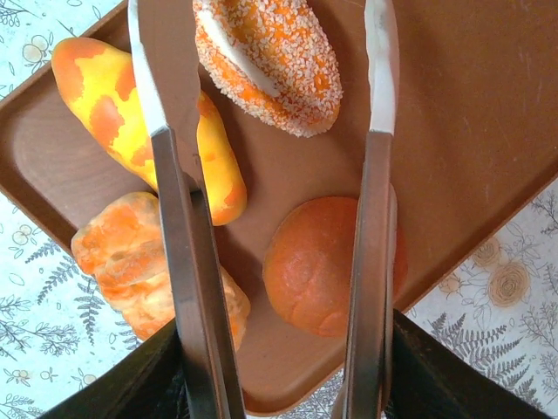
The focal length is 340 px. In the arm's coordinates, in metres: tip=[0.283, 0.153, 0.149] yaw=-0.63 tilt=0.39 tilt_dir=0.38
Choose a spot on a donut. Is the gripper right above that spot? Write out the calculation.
Donut: pixel (266, 52)
Going straight down, the gripper lands at: (241, 233)
Gap right in the picture ≈ 0.011 m
Gap up in the picture ≈ 0.099 m
Picture right, in the arm's axes = (cos(yaw), sin(yaw)) = (cos(-0.63), sin(-0.63)) = (0.808, -0.589)
Picture up, in the arm's axes = (-sin(yaw), cos(yaw)) = (0.589, 0.808)
Move = gap right × picture right + gap up × picture up = 0.011 × (0.808, -0.589) + 0.099 × (0.589, 0.808) = (0.067, 0.074) m
New position = tip + move = (0.283, 0.153) + (0.067, 0.074) = (0.350, 0.227) m
Distance to move = √(0.067² + 0.074²) = 0.100 m
Lined up (within 0.02 m)? 0.100 ≥ 0.02, so no
